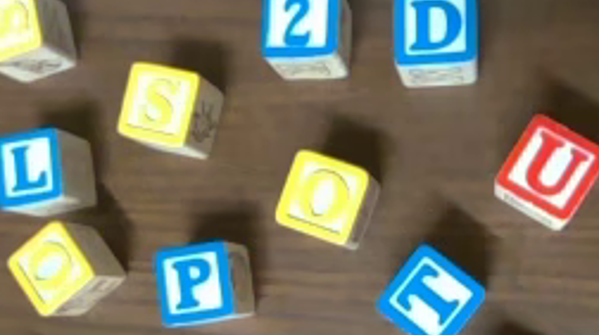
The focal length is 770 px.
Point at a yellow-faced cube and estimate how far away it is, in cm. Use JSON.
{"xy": [329, 193], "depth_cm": 29.1}
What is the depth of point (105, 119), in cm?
34.4
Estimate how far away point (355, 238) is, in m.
0.302
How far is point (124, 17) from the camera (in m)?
0.344
